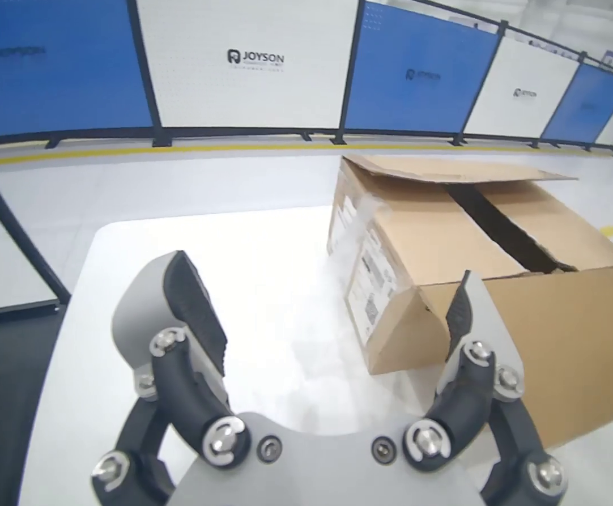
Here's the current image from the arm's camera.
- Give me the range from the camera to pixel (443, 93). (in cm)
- 249.8 cm
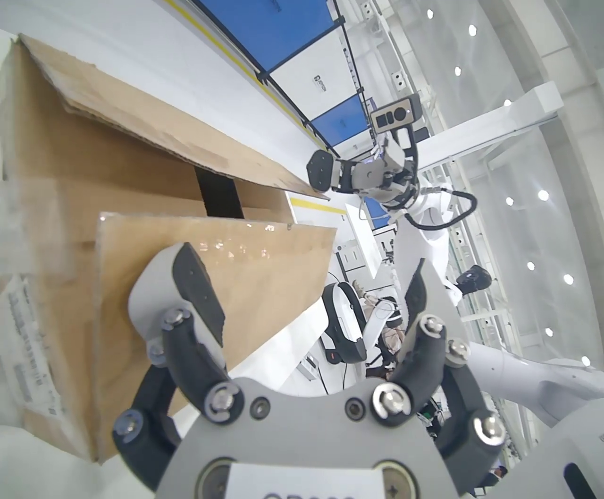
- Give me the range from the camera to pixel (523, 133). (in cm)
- 464.5 cm
